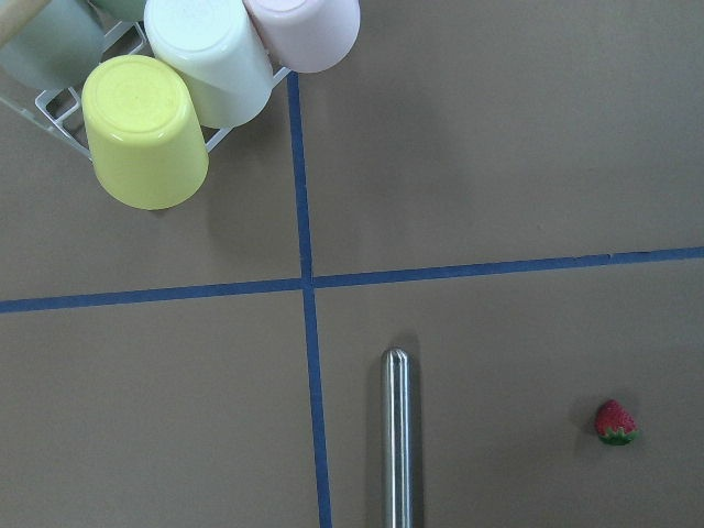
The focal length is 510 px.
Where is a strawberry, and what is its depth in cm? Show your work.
Position in the image: (617, 429)
Endpoints: (600, 438), (627, 413)
Apparent size = sqrt((627 - 600)**2 + (438 - 413)**2) = 37 px
True size ~ 3.1 cm
Depth = focal length * true size / apparent size = 510 * 3.1 / 37 = 42.7 cm
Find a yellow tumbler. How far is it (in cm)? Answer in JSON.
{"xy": [143, 129], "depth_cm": 28.3}
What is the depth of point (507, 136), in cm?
45.2
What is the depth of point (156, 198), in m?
0.335
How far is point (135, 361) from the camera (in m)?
0.422
